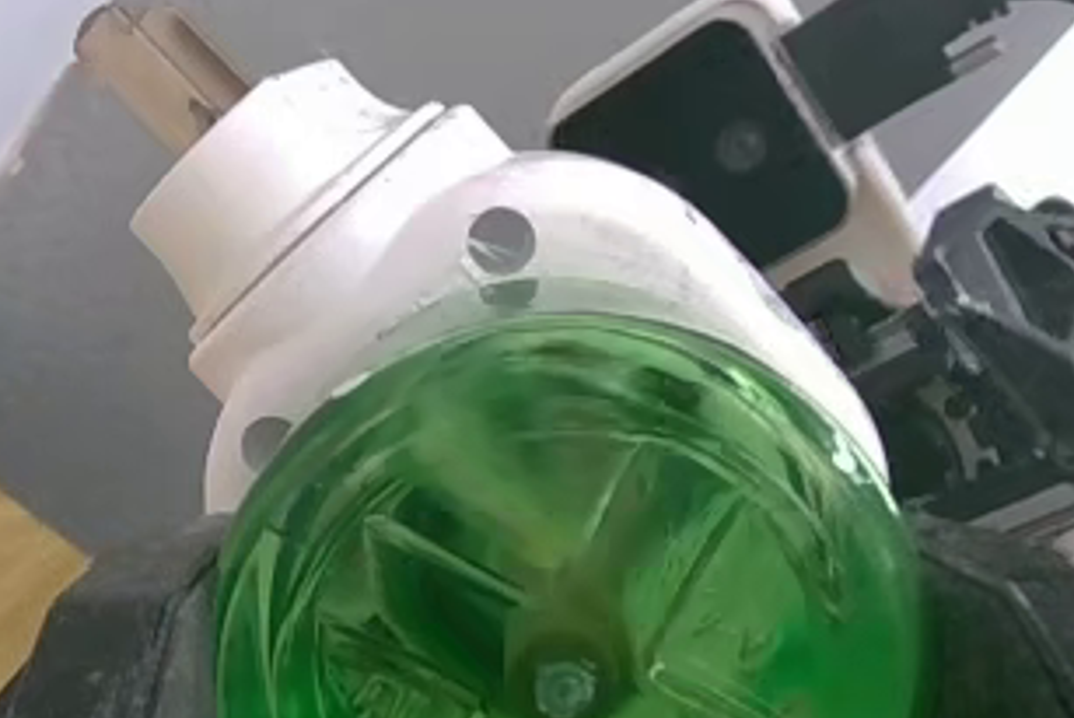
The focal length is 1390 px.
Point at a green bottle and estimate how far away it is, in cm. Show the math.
Pixel: (568, 621)
Edge pixels: (218, 656), (918, 656)
Size in the image = 918 - 218 = 700 px
Physical size ≈ 4.3 cm
Distance from the camera = focal length × physical size / size in the image = 1390 × 4.3 / 700 = 8.5 cm
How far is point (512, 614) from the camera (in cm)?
9.0
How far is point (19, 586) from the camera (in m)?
0.486
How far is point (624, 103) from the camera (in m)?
0.217
